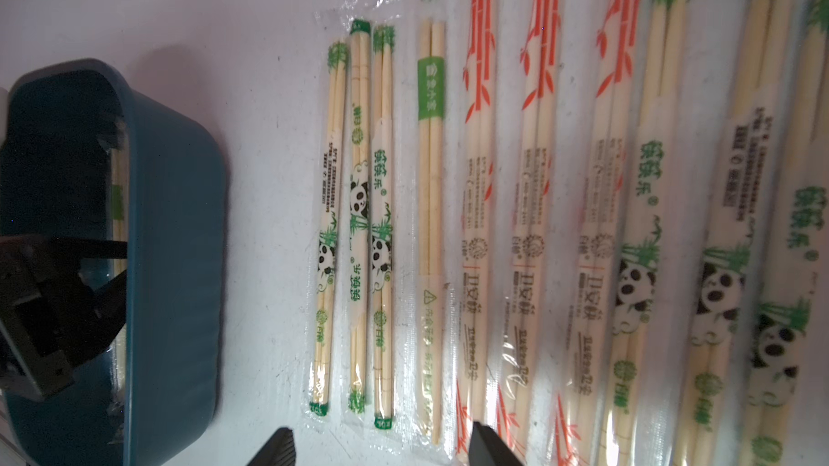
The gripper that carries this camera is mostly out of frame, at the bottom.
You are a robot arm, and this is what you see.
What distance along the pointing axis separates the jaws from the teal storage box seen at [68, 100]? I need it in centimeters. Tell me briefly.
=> 16.1 centimeters or so.
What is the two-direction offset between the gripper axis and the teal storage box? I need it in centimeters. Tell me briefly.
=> Approximately 21.2 centimeters left and 9.1 centimeters up.
